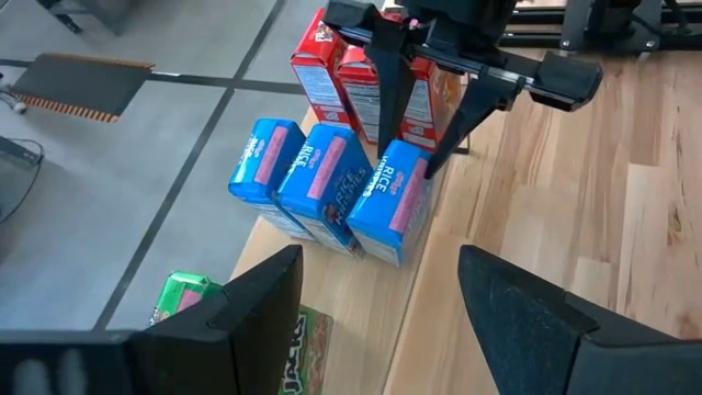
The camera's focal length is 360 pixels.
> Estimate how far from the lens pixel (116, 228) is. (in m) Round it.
1.91 m.
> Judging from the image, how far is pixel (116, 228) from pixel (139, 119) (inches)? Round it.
30 in.
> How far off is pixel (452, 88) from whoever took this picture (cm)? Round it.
37 cm.
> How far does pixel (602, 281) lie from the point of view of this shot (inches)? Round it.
17 in.
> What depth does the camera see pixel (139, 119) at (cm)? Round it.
227 cm.
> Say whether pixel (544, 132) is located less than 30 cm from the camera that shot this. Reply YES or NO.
NO.
